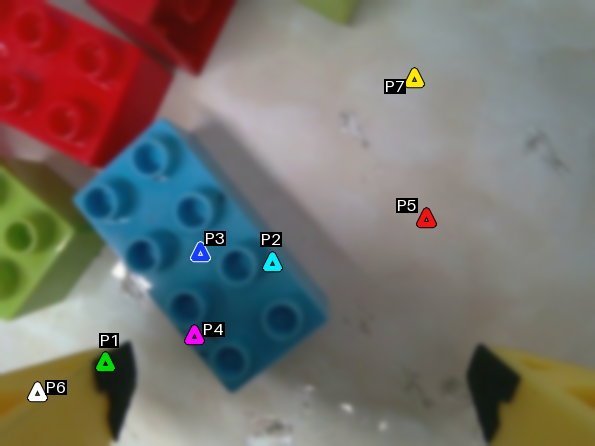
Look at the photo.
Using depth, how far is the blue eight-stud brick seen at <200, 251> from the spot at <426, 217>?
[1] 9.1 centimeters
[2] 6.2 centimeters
[2]
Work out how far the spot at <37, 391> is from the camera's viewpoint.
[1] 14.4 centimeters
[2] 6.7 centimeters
[2]
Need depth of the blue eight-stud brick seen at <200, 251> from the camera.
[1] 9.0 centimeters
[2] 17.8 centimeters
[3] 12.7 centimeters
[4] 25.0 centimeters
[1]
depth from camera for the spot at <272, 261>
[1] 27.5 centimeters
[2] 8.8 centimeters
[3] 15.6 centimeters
[2]
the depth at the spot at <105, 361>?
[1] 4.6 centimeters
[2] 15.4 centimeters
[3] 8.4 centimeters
[3]
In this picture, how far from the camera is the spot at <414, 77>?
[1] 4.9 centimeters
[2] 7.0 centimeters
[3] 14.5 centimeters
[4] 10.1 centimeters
[4]
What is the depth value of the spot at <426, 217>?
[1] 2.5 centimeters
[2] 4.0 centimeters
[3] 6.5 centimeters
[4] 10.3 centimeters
[4]
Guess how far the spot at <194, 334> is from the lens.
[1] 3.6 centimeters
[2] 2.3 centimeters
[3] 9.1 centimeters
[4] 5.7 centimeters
[3]
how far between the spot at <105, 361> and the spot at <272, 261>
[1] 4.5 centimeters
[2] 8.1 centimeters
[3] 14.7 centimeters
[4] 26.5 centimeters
[1]
